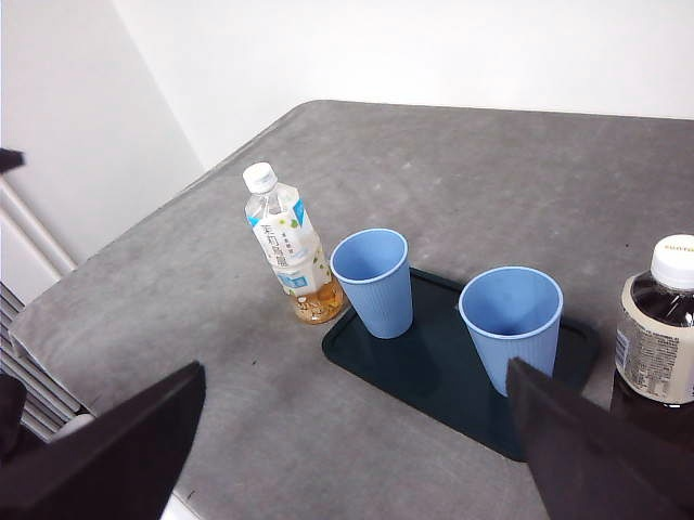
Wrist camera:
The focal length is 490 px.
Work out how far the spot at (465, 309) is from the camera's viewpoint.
42.4 cm
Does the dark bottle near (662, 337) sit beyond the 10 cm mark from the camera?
yes
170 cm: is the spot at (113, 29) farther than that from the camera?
no
